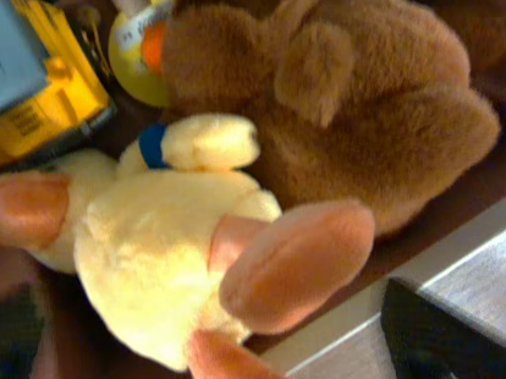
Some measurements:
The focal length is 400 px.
**After a left-right flip of the picture, where would the yellow disc sit relative to the fuzzy brown plush bear: right or left?**
Right.

**Were the fuzzy brown plush bear and the yellow disc swapped, would the camera then see the fuzzy brown plush bear to the left or right of the yellow disc?**
Left.

**Which has less clearance from the photo's bottom edge, the cream plush toy or the fuzzy brown plush bear?**
The cream plush toy.

**With fake shallow focus locked on the nearest part of the scene, which of the yellow disc or the cream plush toy would look softer?**
The yellow disc.

**Suppose a laser rangefinder on the camera measures both. Which reflection returns sooner, the fuzzy brown plush bear or the yellow disc?**
The fuzzy brown plush bear.

